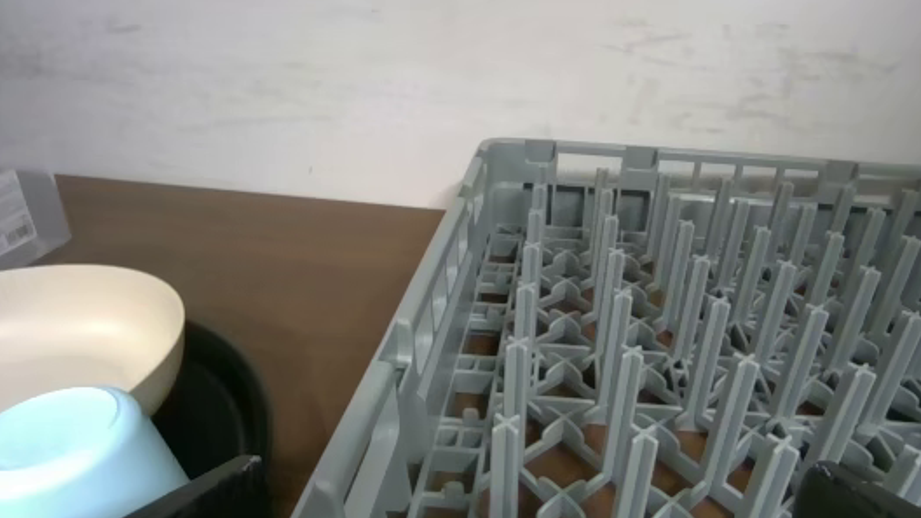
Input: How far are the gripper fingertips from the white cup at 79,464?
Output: Estimated at 7.8 in.
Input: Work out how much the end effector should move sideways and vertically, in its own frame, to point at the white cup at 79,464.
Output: Go 6.5 in left and 2.9 in down.
